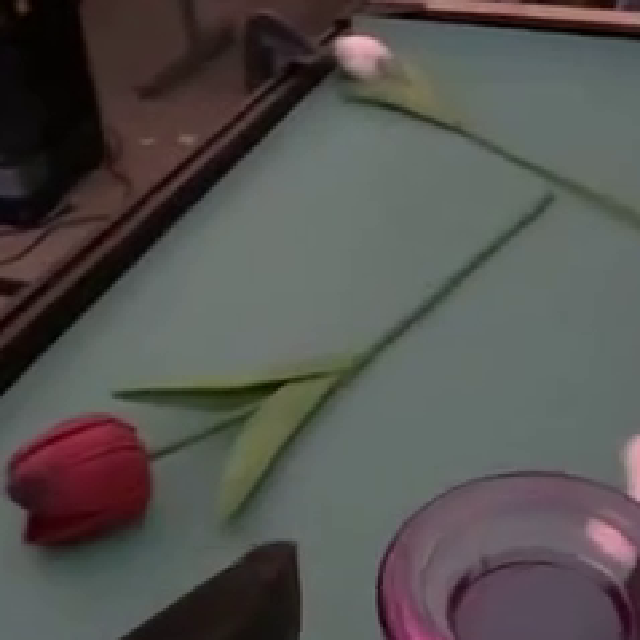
If I exchange the positions of the broad green leaf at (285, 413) and the pink vase, which way does the pink vase travel in this photo, right or left?
left
Turn this photo 90° to the right: does the broad green leaf end up above or below the pink vase?
above
A rope from the camera is just long enough to reach the broad green leaf. Would it reach the pink vase too?
yes
